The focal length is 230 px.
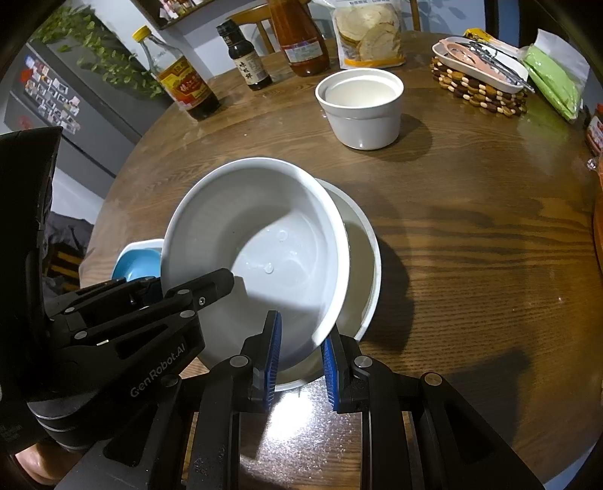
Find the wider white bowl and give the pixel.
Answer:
(361,264)

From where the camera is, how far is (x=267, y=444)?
0.15 meters

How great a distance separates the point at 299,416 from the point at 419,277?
0.14 metres

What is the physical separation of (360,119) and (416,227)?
0.10 metres

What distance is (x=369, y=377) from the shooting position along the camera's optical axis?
0.07 meters

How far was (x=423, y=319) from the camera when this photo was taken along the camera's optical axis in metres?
0.15

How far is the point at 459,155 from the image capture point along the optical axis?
17.7 centimetres

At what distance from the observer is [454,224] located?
0.525ft

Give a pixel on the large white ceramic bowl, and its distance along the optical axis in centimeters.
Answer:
(259, 241), 16.2 centimeters

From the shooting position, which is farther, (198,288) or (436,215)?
(436,215)

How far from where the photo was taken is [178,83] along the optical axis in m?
0.28

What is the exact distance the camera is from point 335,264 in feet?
0.35

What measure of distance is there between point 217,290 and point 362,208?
13.5cm

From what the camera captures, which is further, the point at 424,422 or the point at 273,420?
the point at 273,420

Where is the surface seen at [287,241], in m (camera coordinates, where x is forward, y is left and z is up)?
(0.155, 0.008, 0.011)

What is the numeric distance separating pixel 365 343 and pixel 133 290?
0.536 ft

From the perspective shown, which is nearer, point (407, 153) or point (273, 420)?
point (273, 420)

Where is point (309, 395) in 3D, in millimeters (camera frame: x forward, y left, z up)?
(156, -7, -106)

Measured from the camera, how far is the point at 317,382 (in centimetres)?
15.8
